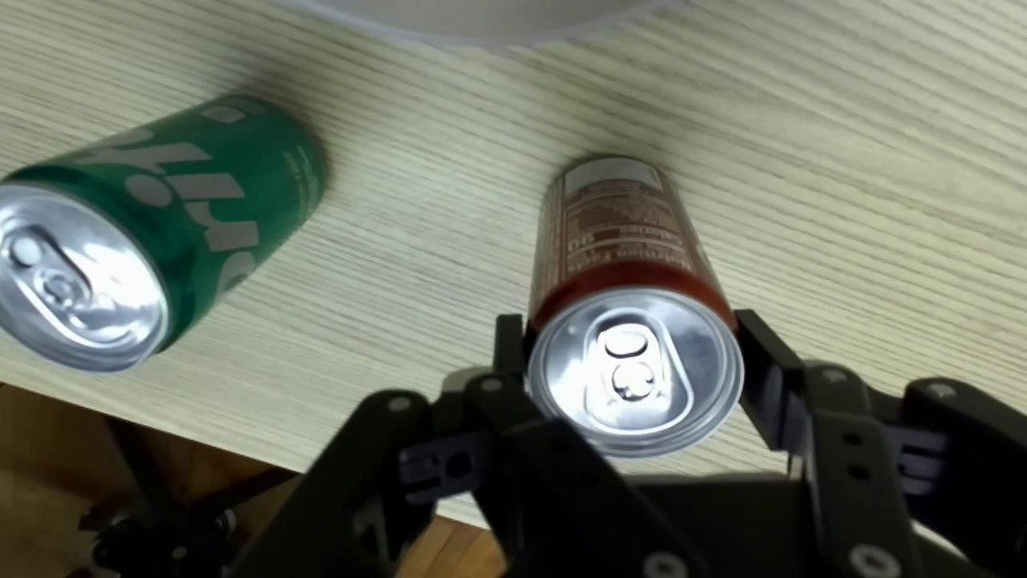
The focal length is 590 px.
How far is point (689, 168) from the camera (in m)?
0.225
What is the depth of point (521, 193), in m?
0.236
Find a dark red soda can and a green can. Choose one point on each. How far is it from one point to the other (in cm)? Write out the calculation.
Dark red soda can: at (625, 234), depth ≈ 15.7 cm
Green can: at (233, 200), depth ≈ 17.3 cm
Difference in the image plane ≈ 11.3 cm
Depth difference = 17.3 − 15.7 = 1.6 cm
Straight-line distance = √(difference in the image plane² + depth difference²) = √(11.3² + 1.6²) = 11.4 cm
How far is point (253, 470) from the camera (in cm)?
137.9
